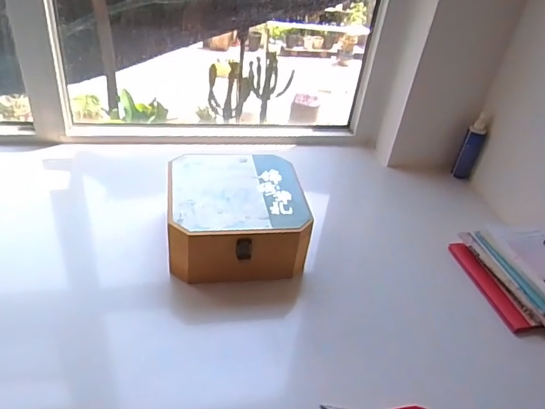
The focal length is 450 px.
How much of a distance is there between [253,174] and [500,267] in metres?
0.490

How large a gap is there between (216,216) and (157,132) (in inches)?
22.03

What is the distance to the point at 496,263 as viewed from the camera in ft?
2.746

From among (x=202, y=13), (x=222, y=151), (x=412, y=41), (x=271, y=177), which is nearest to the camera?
(x=271, y=177)

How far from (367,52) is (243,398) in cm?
109.5

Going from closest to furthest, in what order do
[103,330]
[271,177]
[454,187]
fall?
1. [271,177]
2. [454,187]
3. [103,330]

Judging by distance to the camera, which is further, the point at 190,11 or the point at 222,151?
the point at 190,11

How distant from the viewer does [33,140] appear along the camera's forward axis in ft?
3.495

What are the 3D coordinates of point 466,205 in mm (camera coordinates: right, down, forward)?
(489, 3, 1132)

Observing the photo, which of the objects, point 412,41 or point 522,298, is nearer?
point 522,298

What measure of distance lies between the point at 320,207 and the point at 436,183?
37.9 cm

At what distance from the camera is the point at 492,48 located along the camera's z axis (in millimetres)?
1016

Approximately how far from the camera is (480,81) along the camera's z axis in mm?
1057

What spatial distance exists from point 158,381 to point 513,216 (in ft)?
3.810

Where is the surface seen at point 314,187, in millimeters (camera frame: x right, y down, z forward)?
(135, -55, 1435)

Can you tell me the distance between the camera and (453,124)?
112.4cm

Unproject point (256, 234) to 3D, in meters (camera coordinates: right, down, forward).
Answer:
(-0.026, 0.048, 0.723)

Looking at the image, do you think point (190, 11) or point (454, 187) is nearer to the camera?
point (454, 187)

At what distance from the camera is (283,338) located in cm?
144.6

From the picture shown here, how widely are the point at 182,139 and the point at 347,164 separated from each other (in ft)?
1.635

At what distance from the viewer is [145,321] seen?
4.848ft

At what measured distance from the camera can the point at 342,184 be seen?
1383 millimetres

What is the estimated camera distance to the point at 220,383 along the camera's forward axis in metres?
1.446
